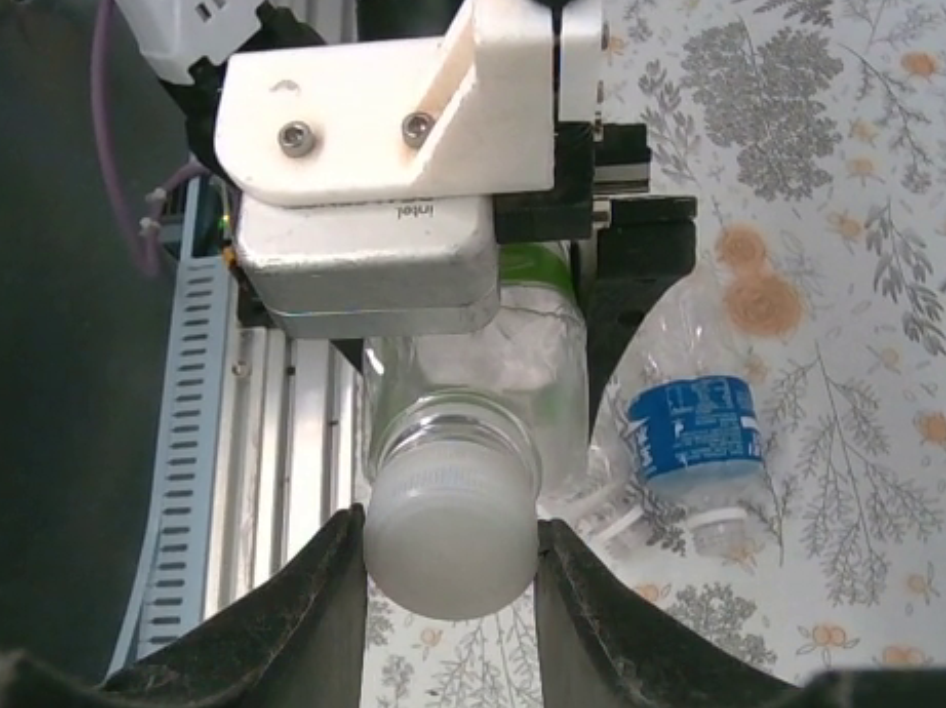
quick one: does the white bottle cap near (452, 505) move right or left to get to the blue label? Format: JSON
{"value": "right"}

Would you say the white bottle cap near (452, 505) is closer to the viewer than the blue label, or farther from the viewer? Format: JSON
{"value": "closer"}

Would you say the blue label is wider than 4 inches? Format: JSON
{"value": false}

